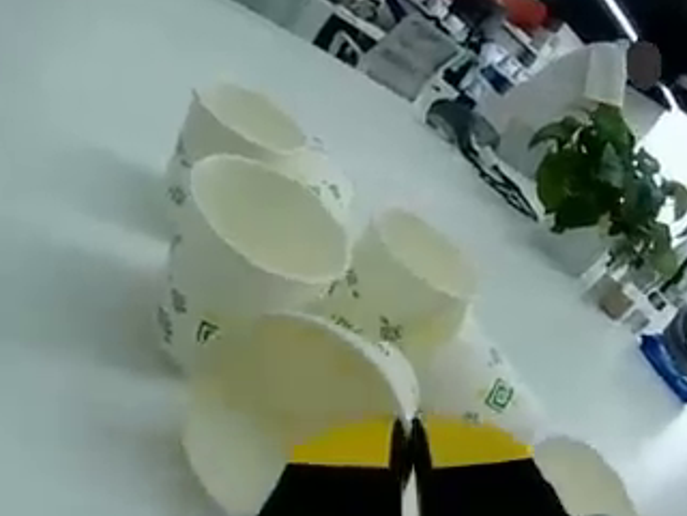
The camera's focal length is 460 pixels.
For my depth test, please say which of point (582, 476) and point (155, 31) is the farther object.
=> point (155, 31)
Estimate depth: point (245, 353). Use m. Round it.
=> 0.14
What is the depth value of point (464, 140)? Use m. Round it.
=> 1.10
